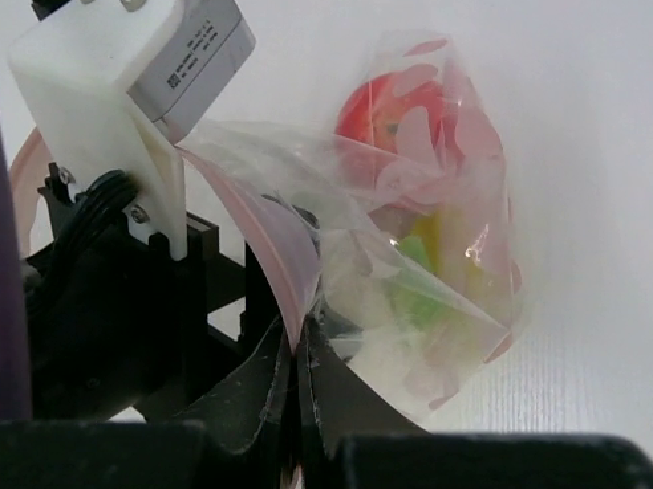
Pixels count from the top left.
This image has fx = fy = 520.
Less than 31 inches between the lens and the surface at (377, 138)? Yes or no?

Yes.

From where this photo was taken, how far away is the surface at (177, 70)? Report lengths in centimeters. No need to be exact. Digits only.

13

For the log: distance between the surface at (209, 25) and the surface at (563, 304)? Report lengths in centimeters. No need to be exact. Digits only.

27

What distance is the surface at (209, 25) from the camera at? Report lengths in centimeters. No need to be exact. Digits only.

13

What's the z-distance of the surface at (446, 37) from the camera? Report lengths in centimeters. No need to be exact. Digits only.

38

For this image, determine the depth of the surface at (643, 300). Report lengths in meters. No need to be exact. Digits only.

0.32

